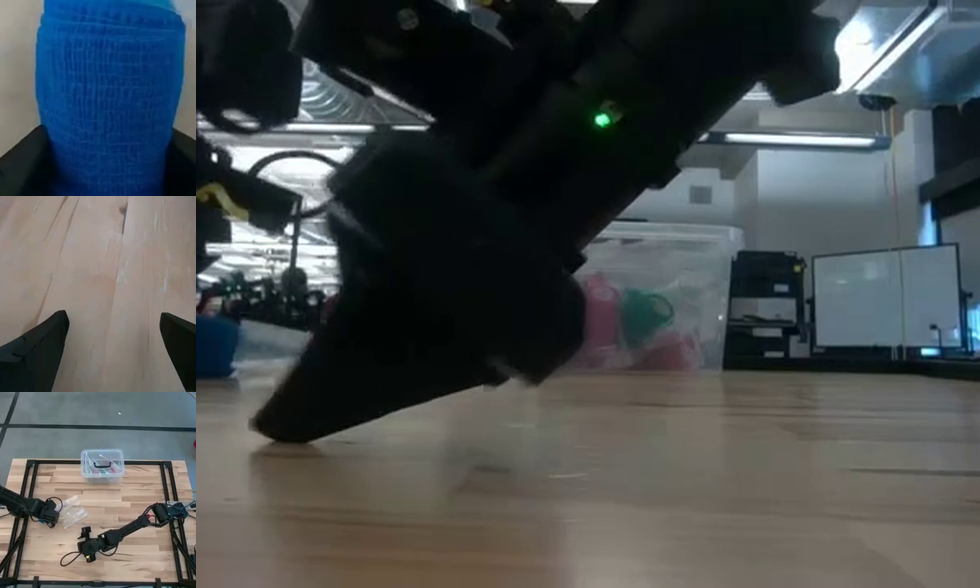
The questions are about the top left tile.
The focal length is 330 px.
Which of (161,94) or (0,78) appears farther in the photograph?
(0,78)

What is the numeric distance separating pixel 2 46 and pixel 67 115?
5.5 cm

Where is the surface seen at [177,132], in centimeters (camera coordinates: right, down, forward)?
(2.2, 1.0, 9.8)

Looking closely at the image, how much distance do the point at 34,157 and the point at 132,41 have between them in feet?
0.12

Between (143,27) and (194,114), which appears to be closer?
(143,27)

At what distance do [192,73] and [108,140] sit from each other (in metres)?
0.05

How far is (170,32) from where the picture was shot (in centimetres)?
8.3

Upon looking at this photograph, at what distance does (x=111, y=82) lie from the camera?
0.08 metres

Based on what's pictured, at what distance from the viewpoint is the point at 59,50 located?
0.265 ft

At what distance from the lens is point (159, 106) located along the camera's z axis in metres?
0.09

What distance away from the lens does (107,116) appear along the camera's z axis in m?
0.08

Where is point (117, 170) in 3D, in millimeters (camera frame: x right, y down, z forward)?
(5, 19, 87)

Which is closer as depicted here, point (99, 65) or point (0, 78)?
point (99, 65)

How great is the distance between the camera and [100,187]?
8.8cm

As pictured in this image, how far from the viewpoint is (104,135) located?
0.09m

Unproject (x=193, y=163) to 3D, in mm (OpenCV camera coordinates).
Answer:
(21, 15, 78)

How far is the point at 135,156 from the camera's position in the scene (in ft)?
0.28

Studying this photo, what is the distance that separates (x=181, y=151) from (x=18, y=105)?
2.73 inches

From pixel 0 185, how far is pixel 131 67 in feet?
0.13

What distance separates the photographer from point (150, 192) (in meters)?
0.09
